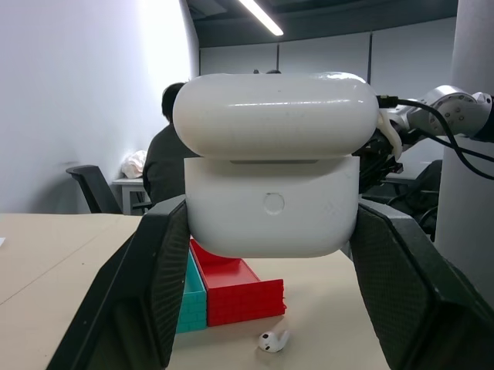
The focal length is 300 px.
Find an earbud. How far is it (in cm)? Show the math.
Location: (270, 343)
Endpoints: (258, 342), (286, 341)
Apparent size = √((286 − 258)² + (342 − 341)²) = 28 px
True size ≈ 2.4 cm
Distance from the camera = focal length × true size / apparent size = 300 × 2.4 / 28 = 25.7 cm
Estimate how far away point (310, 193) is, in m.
0.085
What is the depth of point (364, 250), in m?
0.084
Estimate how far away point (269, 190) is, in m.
0.086
